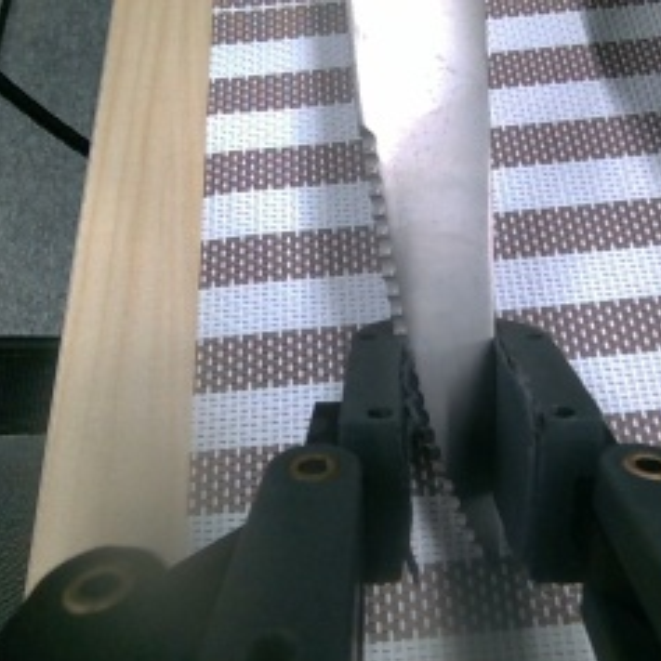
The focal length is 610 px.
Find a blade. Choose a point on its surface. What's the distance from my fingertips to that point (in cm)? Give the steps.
Where the fingertips would meet: pixel (442, 368), depth ≈ 11.2 cm
Blade: pixel (419, 37), depth ≈ 8.9 cm
Ahead = object depth - fingertip depth = 8.9 - 11.2 = -2.3 cm
Right of the fingertips ≈ -0.5 cm
Down from the fingertips ≈ -5.0 cm
Straight-line distance = √(ahead² + right² + down²) = √((-2.3)² + (-0.5)² + (-5.0)²) = 5.5 cm
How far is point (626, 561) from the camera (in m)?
0.058
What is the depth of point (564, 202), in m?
0.128
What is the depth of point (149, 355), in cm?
11.9
